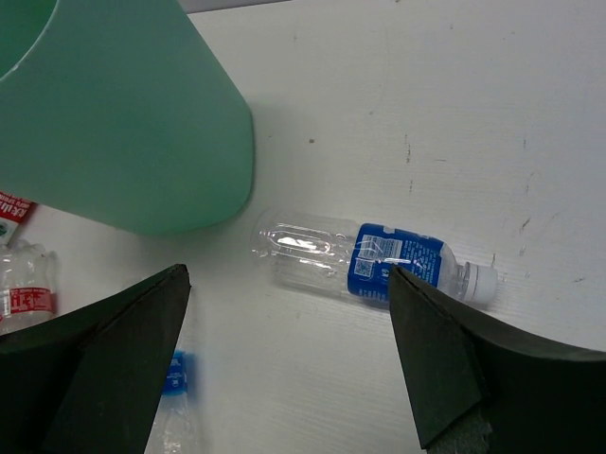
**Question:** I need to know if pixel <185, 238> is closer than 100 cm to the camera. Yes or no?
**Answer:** Yes

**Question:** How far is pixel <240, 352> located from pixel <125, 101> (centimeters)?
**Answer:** 25.6 cm

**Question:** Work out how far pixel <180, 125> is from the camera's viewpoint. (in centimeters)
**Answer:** 28.8 cm

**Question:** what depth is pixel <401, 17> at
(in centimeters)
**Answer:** 43.9 cm

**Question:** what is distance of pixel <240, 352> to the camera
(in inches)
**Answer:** 15.0 in

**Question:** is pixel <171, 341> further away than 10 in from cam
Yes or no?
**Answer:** No

